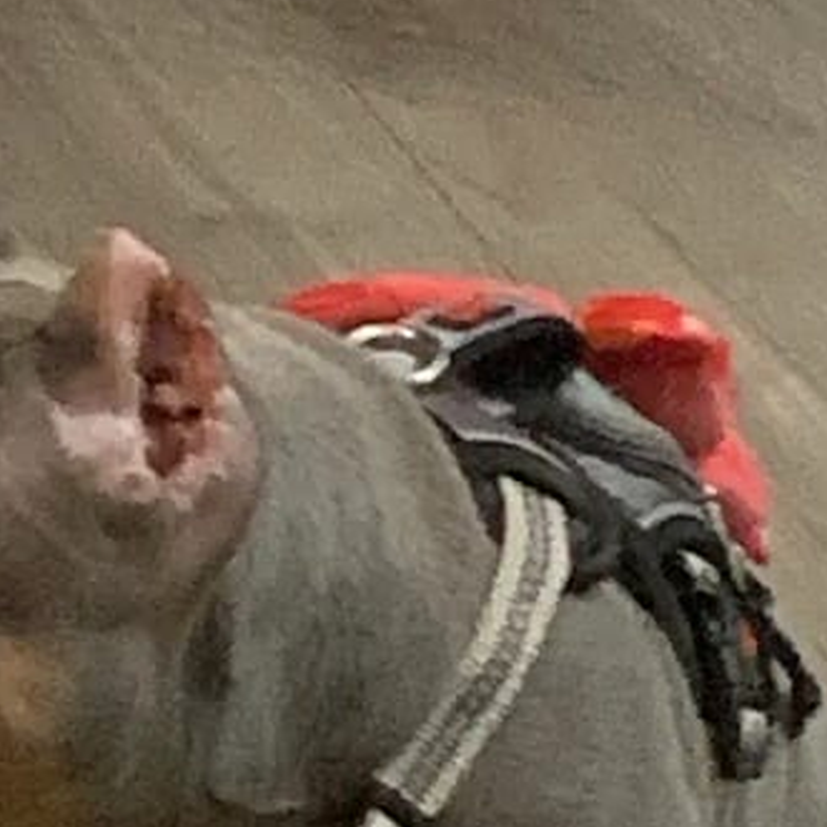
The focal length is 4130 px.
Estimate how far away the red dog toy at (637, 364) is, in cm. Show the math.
Edges: (285, 296), (768, 552)
True size ≈ 21.4 cm
Apparent size = √((768 - 285)² + (552 - 296)²) = 547 px
Depth = focal length · true size / apparent size = 4130 · 21.4 / 547 = 161.6 cm
